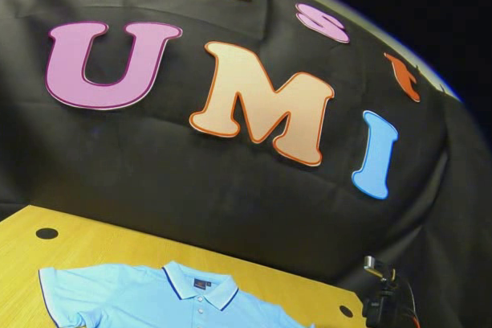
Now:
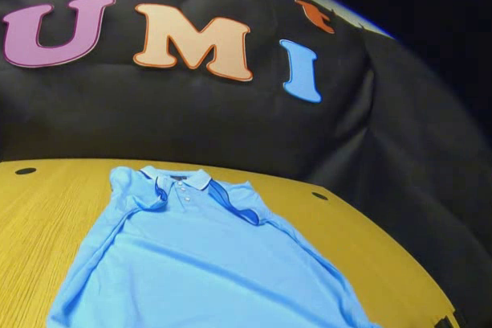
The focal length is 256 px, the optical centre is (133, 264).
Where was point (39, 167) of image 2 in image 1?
[62, 231]
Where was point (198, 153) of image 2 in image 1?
[236, 244]
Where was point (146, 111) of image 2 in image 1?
[191, 186]
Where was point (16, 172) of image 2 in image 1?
[37, 232]
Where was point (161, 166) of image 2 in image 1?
[190, 259]
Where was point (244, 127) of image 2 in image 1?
[294, 221]
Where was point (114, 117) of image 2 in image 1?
[154, 187]
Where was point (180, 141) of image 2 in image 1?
[221, 226]
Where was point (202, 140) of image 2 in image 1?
[245, 229]
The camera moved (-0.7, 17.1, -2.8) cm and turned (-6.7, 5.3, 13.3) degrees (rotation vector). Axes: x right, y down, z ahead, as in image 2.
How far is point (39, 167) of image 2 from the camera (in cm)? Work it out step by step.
Same point in image 1: (62, 231)
Lens distortion: too large to triangulate
Estimated depth ≈ 59.8 cm
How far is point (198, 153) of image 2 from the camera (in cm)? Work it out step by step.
Same point in image 1: (236, 244)
Lens distortion: too large to triangulate
Estimated depth ≈ 65.5 cm
